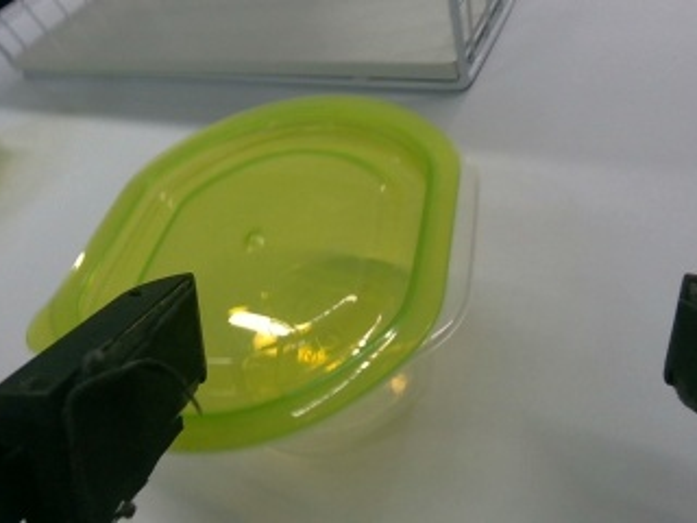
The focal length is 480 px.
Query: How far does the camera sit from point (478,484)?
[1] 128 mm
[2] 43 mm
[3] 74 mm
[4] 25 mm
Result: [1]
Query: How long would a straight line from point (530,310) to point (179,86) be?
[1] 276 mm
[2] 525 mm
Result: [1]
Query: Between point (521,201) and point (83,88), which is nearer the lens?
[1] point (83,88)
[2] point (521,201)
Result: [2]
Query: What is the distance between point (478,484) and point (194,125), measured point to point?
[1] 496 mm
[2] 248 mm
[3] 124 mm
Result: [2]
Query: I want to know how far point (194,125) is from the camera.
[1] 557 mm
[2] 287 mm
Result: [2]
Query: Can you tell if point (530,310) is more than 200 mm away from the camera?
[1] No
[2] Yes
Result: [1]
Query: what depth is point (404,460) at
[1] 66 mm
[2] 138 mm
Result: [2]
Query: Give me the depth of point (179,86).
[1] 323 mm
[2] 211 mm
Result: [1]
